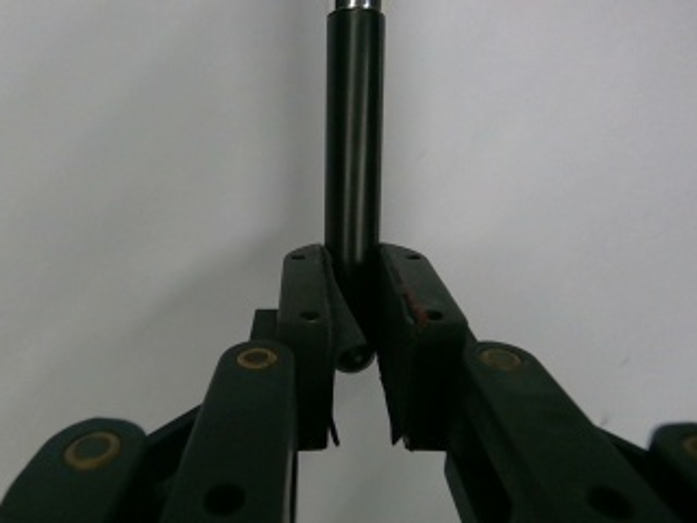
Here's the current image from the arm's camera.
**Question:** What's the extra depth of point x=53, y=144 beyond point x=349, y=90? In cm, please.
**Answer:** The camera's distance to point x=53, y=144 is greater than its distance to point x=349, y=90 by 2.8 cm.

